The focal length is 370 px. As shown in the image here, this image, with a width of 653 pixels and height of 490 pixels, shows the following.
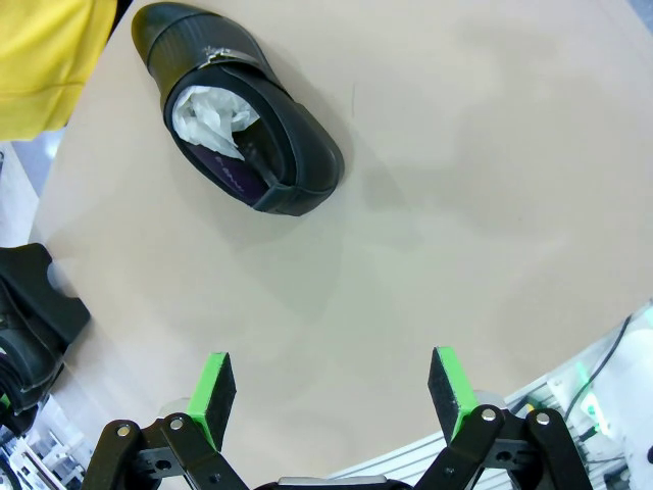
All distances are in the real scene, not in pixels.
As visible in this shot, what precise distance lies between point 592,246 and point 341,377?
0.923 feet

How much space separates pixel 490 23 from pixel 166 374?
55.8 centimetres

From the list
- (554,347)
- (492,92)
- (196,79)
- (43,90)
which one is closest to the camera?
(196,79)

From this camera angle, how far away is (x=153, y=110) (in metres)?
0.343

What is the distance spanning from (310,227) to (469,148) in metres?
0.155

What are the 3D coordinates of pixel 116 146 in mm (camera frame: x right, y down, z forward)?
(-246, -123, 372)

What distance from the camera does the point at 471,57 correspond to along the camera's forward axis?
247 millimetres

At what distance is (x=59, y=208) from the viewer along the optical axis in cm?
44.0

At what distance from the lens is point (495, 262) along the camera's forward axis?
29.5 cm

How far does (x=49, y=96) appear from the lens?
0.452 metres

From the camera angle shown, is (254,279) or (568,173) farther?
(254,279)

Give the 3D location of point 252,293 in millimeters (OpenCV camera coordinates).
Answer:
(-78, 43, 379)

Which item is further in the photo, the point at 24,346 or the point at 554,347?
the point at 24,346

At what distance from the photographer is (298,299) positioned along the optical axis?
0.364m

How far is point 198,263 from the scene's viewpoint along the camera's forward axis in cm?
38.9

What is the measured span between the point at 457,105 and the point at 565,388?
1.403 feet

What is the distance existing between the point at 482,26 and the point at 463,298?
0.233 metres

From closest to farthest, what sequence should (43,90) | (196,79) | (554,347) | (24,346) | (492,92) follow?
(196,79), (492,92), (554,347), (24,346), (43,90)

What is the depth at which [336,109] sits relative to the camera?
0.293 meters

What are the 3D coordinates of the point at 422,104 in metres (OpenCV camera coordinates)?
(0.075, -0.116, 0.272)

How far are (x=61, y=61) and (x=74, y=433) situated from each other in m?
3.777

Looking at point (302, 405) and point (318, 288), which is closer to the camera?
point (318, 288)

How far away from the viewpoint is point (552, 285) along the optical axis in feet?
0.934
